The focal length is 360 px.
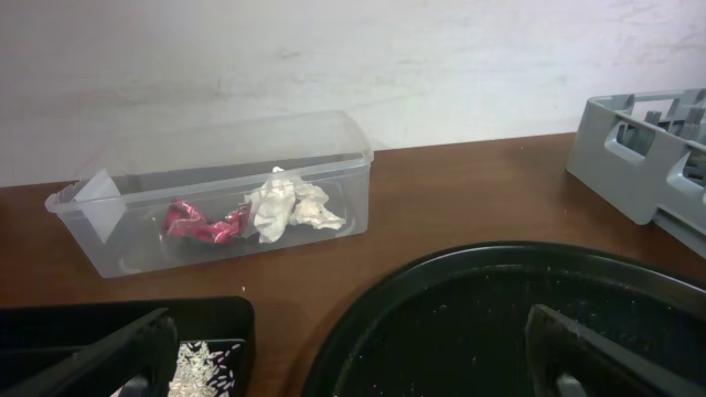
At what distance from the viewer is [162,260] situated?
14.79 inches

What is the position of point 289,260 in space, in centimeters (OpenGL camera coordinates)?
(-7.0, -6.6, -38.6)

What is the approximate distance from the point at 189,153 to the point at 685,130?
73.7cm

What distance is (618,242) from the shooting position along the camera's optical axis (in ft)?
1.247

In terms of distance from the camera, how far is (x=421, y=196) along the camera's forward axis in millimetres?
487

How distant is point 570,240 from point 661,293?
9.5cm

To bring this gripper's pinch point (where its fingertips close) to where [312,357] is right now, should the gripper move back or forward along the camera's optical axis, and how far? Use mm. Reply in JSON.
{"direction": "forward", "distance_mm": 186}

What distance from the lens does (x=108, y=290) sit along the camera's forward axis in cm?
36.1

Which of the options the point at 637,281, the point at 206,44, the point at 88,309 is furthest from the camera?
the point at 206,44

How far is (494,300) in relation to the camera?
31.7cm

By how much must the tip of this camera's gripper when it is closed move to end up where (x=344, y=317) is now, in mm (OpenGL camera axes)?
(-7, -65, -205)

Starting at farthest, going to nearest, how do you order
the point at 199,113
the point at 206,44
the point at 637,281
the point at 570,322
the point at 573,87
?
1. the point at 573,87
2. the point at 199,113
3. the point at 206,44
4. the point at 637,281
5. the point at 570,322

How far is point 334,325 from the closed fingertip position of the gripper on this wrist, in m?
0.211

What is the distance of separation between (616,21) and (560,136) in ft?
0.635

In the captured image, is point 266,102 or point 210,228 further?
point 266,102

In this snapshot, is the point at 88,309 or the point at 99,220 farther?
the point at 99,220

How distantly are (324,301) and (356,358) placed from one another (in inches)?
2.78

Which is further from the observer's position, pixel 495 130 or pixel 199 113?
pixel 495 130

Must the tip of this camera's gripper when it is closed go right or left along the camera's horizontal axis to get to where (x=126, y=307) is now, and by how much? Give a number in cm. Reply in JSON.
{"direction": "left", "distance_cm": 18.3}

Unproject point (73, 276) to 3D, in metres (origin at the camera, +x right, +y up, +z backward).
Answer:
(-0.304, -0.083, -0.383)

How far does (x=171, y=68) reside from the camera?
1.738 ft

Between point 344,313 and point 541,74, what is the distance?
0.538 metres

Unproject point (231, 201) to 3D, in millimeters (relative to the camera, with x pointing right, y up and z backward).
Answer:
(-121, -2, -353)

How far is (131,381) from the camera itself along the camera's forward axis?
79mm

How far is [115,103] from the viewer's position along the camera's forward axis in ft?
1.787

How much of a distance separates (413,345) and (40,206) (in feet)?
1.897

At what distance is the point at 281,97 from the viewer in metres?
0.572
